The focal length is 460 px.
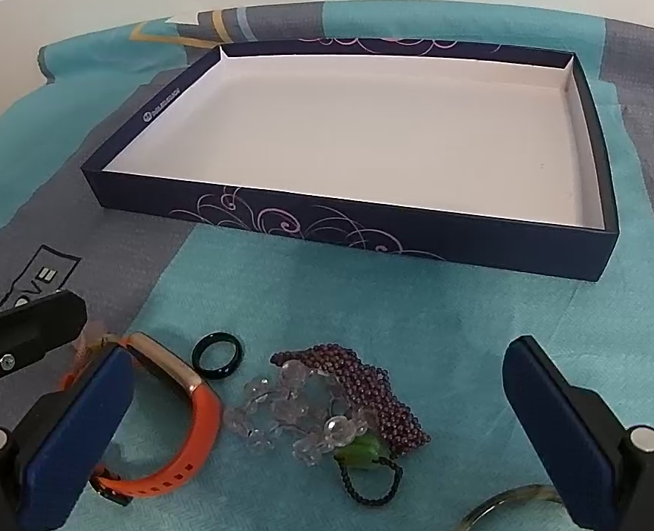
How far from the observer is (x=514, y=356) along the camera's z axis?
107 millimetres

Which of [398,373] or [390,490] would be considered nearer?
[390,490]

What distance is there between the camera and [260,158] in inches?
10.95

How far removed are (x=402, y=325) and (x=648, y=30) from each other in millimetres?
340

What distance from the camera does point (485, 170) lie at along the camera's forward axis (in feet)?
0.79

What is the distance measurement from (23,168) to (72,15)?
0.29m

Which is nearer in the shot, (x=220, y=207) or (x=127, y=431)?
(x=127, y=431)

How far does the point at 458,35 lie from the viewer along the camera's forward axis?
33.9 centimetres

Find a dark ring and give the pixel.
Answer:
(217, 357)

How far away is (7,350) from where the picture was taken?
4.21 inches

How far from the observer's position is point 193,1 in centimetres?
41.5

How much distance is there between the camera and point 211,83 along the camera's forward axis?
1.173 ft

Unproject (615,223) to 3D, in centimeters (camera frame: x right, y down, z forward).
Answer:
(12.0, -1.5, 16.2)

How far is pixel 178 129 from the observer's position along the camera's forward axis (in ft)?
1.05

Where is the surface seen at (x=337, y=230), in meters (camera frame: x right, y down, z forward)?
(0.005, -0.016, 0.212)

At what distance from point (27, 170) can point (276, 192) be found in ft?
0.89

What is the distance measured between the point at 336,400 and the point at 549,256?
0.357 ft

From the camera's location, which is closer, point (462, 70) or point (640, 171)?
point (640, 171)
